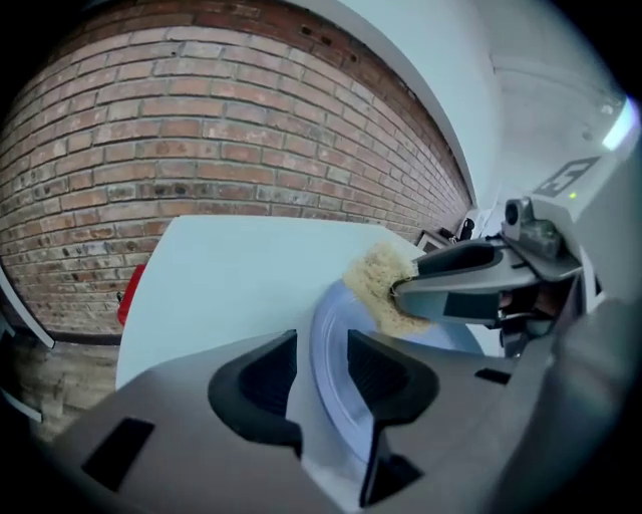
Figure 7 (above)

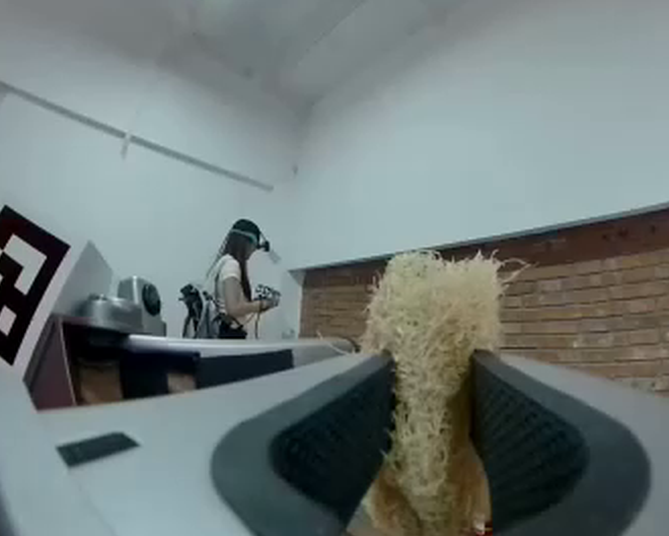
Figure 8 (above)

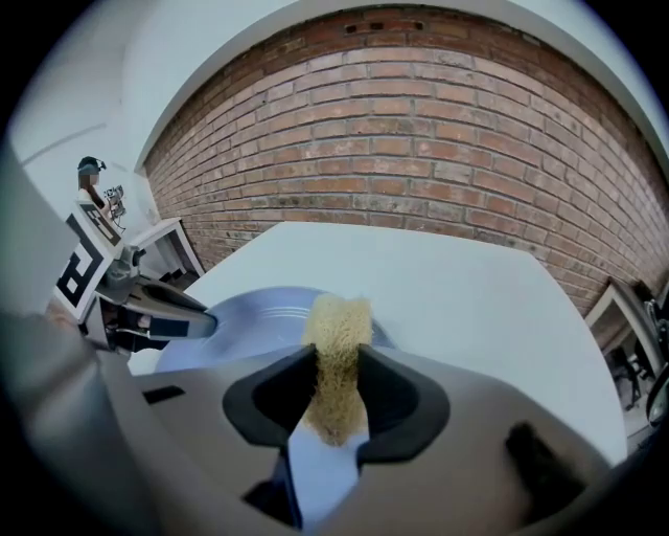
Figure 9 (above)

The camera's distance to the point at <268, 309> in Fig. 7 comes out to 16.9 cm.
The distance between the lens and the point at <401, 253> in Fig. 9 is 31.9 cm.
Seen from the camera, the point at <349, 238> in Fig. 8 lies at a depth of 211.3 cm.
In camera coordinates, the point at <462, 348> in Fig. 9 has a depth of 14.6 cm.
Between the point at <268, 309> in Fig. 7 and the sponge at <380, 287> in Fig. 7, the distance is 12.8 cm.
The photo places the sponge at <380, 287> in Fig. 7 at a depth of 11.8 cm.
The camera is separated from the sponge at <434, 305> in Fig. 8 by 11.0 cm.
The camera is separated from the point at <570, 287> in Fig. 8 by 102.7 cm.
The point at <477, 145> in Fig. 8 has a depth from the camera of 133.5 cm.
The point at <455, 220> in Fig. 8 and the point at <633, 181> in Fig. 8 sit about 83.2 cm from each other.
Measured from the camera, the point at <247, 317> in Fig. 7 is 15.1 cm away.
